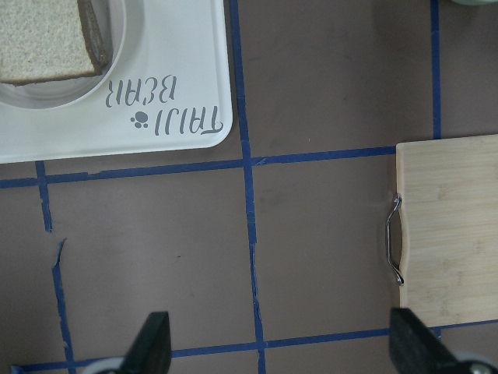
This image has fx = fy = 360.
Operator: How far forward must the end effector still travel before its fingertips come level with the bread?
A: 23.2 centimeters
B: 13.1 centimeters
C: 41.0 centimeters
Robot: A
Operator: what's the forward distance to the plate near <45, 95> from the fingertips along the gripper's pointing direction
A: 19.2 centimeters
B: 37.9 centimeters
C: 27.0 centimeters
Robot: C
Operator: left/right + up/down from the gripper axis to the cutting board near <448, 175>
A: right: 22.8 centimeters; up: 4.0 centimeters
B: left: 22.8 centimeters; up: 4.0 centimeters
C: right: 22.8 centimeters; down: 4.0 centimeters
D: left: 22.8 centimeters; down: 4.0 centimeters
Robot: A
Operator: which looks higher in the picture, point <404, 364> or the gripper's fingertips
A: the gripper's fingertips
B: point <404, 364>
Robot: A
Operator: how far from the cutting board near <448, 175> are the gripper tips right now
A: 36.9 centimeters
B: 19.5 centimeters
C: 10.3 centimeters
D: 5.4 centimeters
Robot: A
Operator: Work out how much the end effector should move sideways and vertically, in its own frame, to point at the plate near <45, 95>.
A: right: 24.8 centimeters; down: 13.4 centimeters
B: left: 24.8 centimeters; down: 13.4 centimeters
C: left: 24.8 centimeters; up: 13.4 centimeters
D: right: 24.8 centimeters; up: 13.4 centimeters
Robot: C
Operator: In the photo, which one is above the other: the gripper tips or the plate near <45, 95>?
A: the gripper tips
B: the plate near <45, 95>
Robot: B
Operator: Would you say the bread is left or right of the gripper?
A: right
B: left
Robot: B
